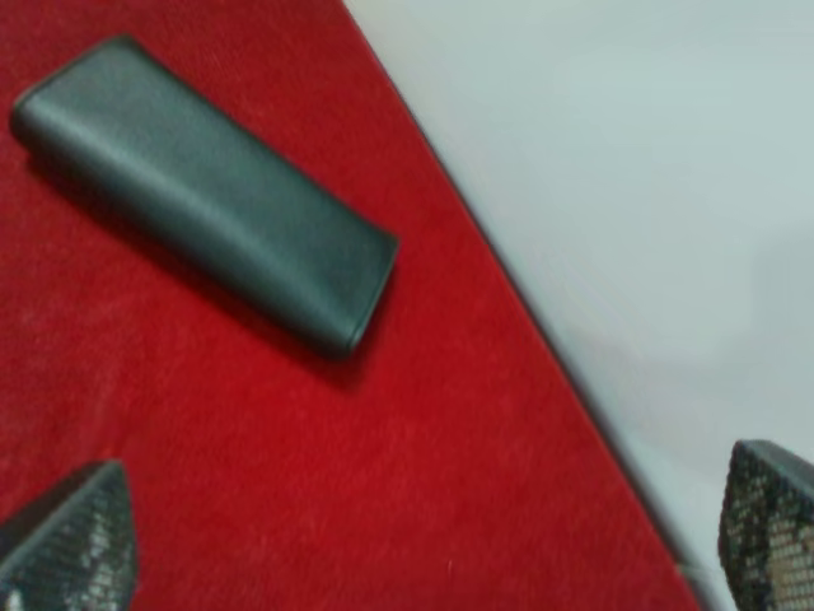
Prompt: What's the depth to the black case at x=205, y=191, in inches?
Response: 13.6 in

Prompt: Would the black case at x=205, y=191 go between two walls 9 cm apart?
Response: yes

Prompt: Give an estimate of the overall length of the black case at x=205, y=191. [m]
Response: 0.173 m

